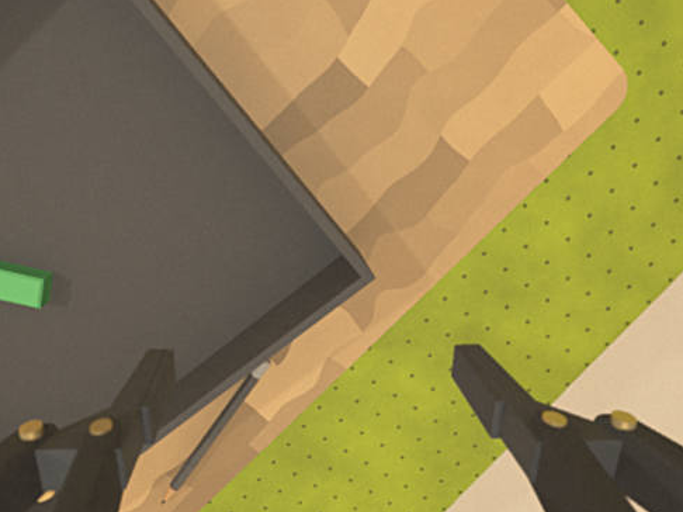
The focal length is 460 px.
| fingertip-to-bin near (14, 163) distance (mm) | 237 |
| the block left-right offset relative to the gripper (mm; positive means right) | -179 |
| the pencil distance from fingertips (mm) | 219 |
